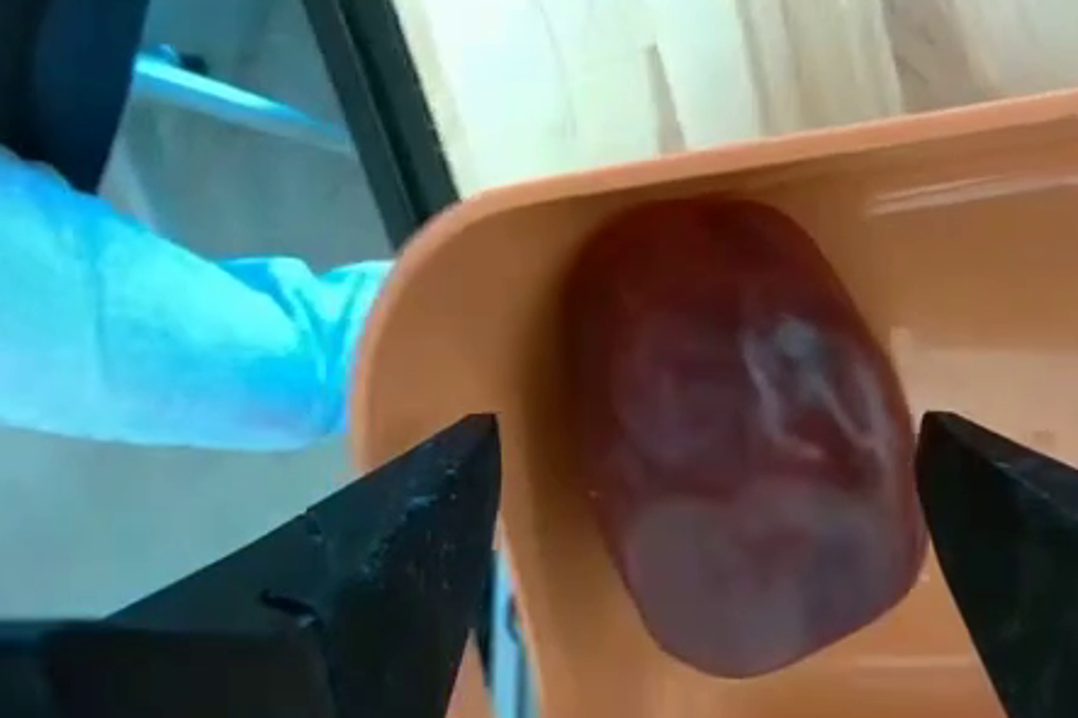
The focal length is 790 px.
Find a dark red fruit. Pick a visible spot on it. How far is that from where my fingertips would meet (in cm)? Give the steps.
Where the fingertips would meet: pixel (716, 461), depth: about 10.9 cm
Dark red fruit: pixel (745, 461), depth: about 11.9 cm
Forward = object depth - fingertip depth = 11.9 - 10.9 = 1.0 cm
Right of the fingertips: about 0.5 cm
Down from the fingertips: about 0.2 cm
Distance = sqrt(forward^2 + right^2 + down^2) = sqrt(1.0^2 + 0.5^2 + 0.2^2) = 1.1 cm
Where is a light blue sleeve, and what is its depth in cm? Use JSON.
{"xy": [98, 276], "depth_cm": 59.4}
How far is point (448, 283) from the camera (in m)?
0.108
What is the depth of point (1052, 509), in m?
0.077
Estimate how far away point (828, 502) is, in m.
0.119
